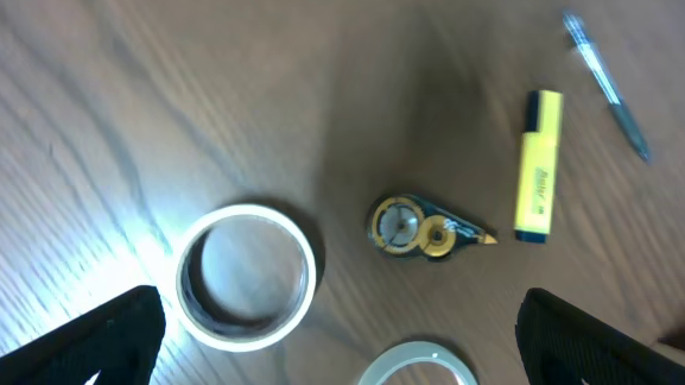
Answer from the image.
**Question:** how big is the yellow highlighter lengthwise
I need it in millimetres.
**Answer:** 116 mm

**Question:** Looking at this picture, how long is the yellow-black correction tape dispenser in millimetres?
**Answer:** 91 mm

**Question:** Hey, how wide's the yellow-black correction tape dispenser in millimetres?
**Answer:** 39 mm

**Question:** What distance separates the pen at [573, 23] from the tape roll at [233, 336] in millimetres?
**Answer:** 355 mm

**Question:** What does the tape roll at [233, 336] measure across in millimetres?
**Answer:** 90 mm

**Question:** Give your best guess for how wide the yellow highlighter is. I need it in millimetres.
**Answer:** 26 mm

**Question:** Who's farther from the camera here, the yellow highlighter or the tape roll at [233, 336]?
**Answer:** the yellow highlighter

